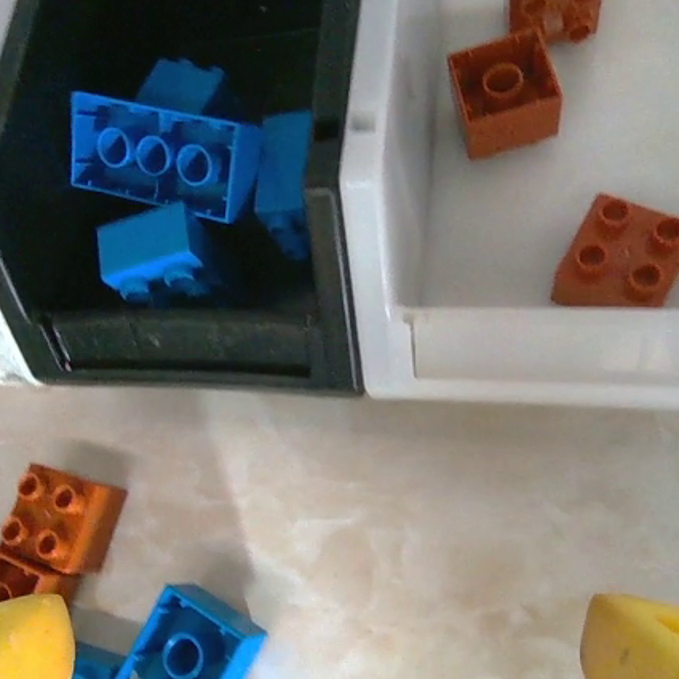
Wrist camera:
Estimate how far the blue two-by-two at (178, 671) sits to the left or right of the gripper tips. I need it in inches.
left: 1.8 in

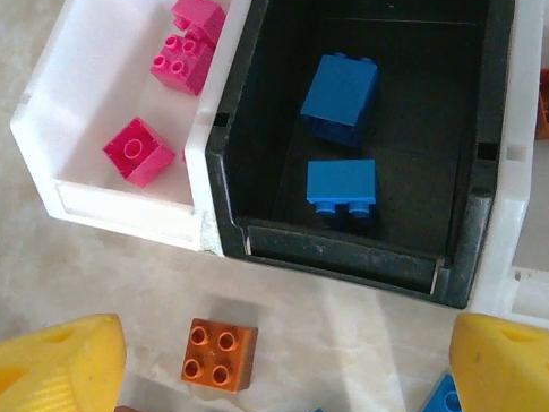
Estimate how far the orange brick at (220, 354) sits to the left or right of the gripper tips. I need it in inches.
left: 1.3 in

